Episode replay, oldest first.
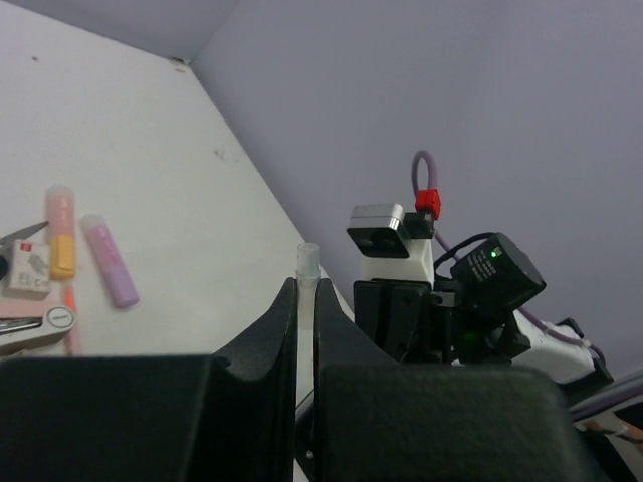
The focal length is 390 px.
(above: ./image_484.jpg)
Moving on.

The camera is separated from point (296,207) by 86 cm.
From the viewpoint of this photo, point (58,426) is 3 cm away.
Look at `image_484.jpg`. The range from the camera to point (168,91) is 74 cm.
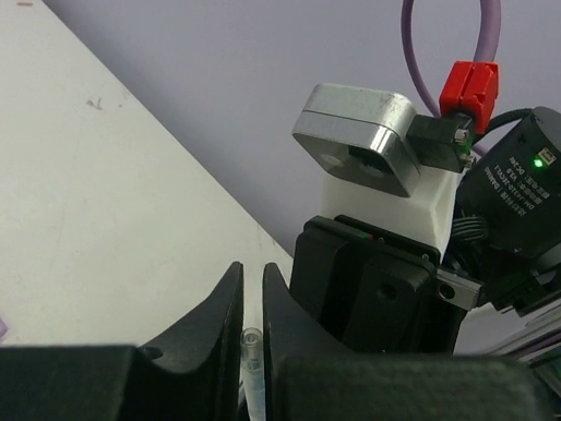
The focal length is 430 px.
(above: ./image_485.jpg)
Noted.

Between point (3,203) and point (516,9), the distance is 66 cm.
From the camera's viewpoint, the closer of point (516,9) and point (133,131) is point (516,9).
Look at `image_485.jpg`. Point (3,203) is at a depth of 46 cm.
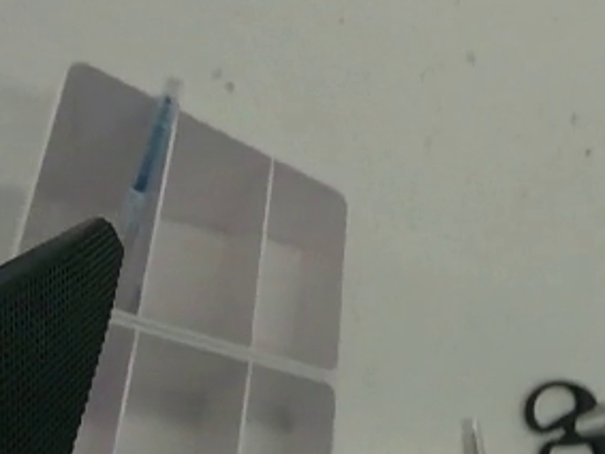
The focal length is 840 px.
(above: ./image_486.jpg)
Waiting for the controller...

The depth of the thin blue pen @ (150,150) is 36 cm.
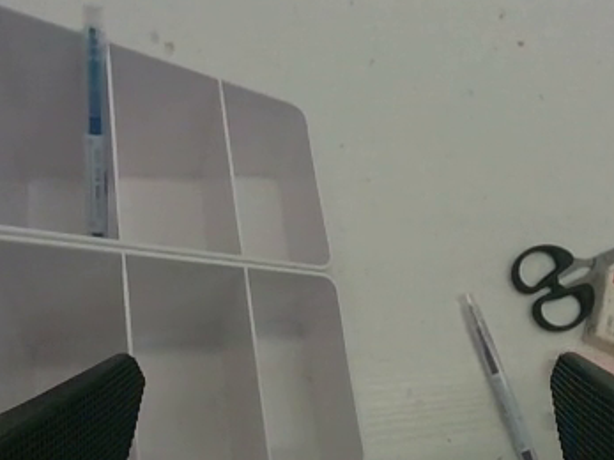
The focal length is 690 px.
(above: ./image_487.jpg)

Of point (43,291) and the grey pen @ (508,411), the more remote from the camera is the grey pen @ (508,411).
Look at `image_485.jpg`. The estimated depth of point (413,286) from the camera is 15 cm.
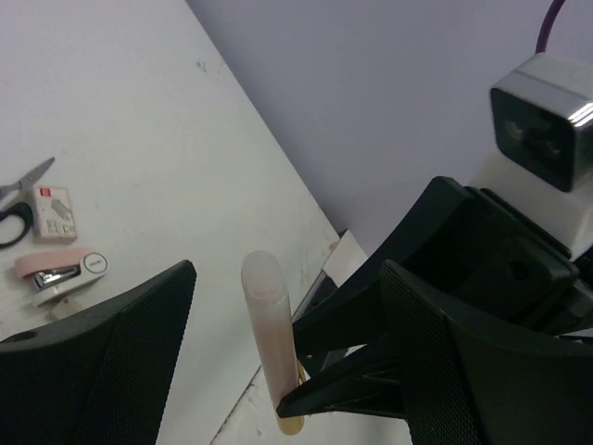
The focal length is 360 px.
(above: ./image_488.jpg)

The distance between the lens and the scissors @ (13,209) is 31 cm.
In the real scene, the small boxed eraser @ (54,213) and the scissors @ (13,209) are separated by 3 cm, point to point.
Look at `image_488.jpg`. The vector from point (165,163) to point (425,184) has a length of 51 cm.
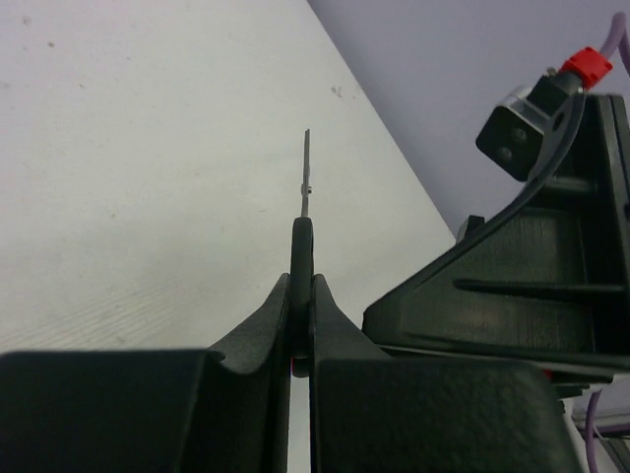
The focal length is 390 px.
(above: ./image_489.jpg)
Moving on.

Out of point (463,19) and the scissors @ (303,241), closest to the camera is the scissors @ (303,241).
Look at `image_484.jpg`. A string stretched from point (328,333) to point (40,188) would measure 46 cm.
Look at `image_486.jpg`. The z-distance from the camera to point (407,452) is 46 cm.
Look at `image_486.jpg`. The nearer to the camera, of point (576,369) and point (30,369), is point (30,369).
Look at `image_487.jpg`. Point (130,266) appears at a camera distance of 27 cm.
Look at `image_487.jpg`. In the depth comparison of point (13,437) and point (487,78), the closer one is point (13,437).
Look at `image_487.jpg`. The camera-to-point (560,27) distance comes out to 54 cm.
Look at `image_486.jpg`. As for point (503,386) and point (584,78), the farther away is point (584,78).
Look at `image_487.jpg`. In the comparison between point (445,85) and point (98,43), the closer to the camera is point (98,43).
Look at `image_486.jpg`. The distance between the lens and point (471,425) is 48 cm.
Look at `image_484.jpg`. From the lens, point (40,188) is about 42 cm away.
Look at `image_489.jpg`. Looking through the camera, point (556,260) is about 13 cm away.
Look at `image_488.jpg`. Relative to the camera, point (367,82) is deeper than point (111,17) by 18 cm.
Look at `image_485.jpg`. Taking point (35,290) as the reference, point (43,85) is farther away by 20 cm.
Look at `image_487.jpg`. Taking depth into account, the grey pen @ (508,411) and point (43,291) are 26 cm apart.
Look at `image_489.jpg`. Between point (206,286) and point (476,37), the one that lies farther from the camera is point (476,37).
